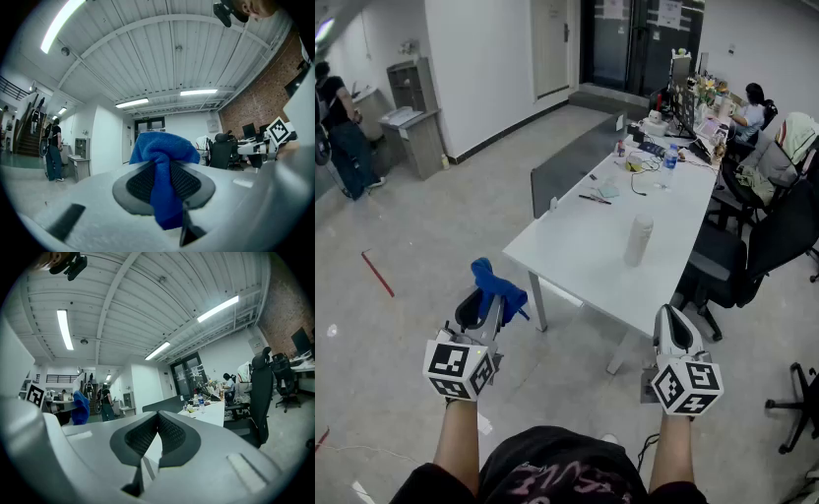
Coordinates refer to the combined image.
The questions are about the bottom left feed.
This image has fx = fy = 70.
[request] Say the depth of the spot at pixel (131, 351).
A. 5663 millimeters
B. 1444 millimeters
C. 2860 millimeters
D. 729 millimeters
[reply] C
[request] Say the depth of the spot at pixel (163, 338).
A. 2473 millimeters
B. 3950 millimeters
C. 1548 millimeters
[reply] A
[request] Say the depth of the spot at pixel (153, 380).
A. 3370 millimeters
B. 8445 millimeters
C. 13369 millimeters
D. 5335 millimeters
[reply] A
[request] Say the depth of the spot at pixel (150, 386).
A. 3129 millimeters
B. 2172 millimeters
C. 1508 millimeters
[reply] A
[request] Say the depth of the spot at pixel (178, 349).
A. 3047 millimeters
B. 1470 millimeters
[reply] A
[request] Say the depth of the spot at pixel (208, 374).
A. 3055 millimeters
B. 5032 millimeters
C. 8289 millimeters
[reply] A
